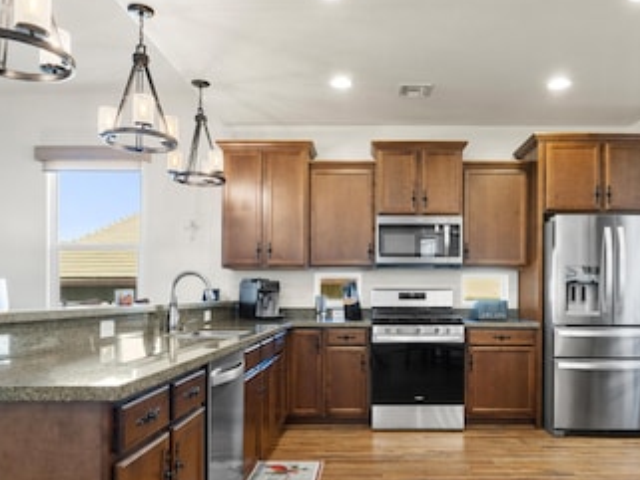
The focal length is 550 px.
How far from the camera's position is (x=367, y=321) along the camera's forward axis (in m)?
4.69

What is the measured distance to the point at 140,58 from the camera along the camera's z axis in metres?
3.15

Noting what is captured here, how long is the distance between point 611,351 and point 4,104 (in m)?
5.63

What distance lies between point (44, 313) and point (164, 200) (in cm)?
313

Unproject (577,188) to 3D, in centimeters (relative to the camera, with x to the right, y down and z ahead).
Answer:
(211, -41, 439)

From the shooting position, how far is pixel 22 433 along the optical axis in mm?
1480

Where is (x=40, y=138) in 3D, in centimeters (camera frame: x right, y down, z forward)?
(-250, -90, 533)

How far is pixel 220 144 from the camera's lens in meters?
5.00

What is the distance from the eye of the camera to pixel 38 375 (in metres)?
1.68

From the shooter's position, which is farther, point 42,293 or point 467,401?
point 42,293

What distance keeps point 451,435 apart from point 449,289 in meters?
1.34

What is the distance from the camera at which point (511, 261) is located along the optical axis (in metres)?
4.71

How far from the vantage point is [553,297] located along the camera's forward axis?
417cm

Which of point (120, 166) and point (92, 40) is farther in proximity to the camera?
point (120, 166)

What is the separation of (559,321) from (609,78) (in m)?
1.83

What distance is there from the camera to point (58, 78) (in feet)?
7.89

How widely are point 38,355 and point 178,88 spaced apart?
3225mm

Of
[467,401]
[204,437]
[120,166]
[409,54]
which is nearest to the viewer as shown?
[204,437]

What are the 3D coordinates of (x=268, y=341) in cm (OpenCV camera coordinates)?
(-33, 68, 367)

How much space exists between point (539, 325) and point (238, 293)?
2709 mm

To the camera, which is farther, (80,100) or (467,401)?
(80,100)

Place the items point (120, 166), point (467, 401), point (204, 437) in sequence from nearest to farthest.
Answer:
point (204, 437)
point (467, 401)
point (120, 166)

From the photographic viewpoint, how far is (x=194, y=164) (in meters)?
3.85
